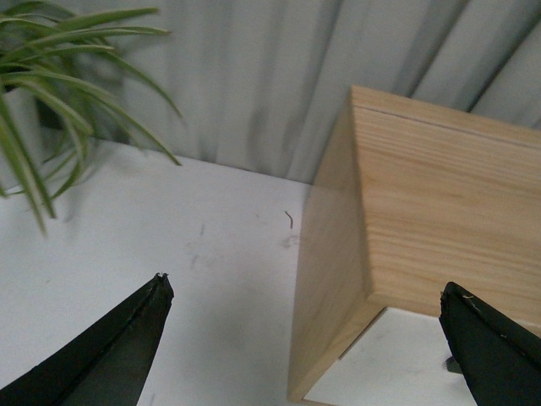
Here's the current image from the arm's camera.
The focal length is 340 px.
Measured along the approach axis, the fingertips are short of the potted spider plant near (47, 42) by 36 centimeters.
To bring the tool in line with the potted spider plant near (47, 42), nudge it left.
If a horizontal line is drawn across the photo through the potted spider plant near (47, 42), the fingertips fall below it.
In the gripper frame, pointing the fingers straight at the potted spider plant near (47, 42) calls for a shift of 27 centimeters to the left and 4 centimeters up.
